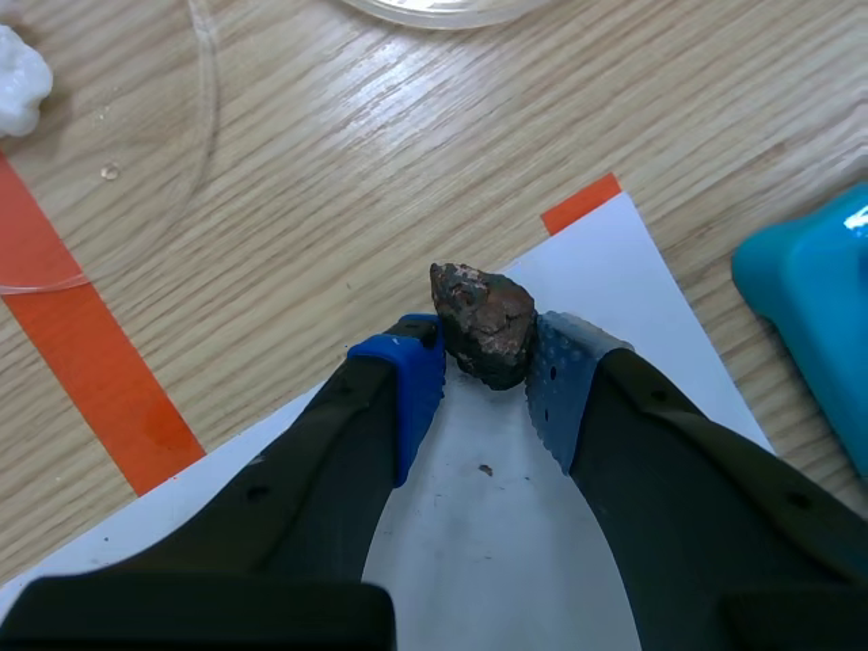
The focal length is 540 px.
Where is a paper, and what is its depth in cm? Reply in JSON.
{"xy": [498, 562], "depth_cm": 12.8}
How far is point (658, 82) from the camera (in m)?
0.122
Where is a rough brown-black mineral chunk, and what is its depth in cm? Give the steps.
Location: (486, 312)
Edges: (444, 323), (533, 332)
Span in pixels = √((533 - 444)² + (332 - 323)²) = 89 px
True span ≈ 2.2 cm
Depth = focal length × true span / span in pixels = 540 × 2.2 / 89 = 13.3 cm
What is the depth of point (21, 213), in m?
0.123
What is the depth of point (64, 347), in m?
0.125
